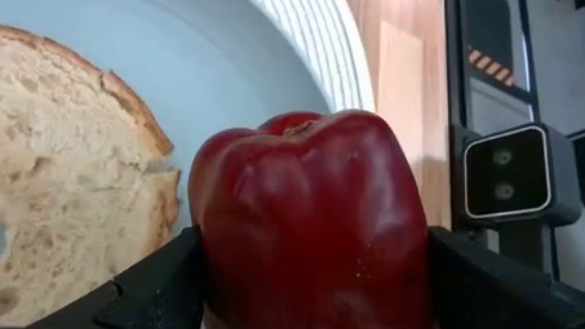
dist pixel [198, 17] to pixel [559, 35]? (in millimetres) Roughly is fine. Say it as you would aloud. two thousand eight hundred two millimetres
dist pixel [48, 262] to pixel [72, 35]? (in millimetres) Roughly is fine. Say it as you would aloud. eighty-two millimetres
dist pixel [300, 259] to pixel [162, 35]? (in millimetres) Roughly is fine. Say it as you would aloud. one hundred thirteen millimetres
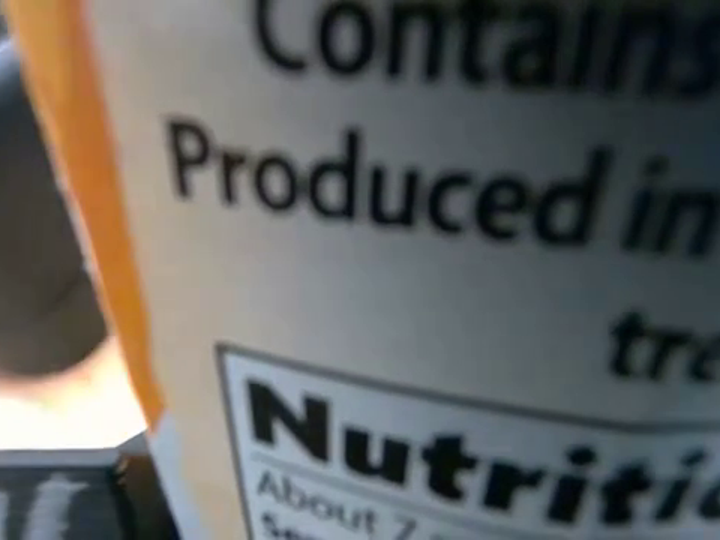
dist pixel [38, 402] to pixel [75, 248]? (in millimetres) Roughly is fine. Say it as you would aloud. one hundred four millimetres
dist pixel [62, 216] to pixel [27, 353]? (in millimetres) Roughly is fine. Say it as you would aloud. eighty-five millimetres
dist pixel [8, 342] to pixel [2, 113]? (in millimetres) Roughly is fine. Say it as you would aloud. one hundred twenty-two millimetres
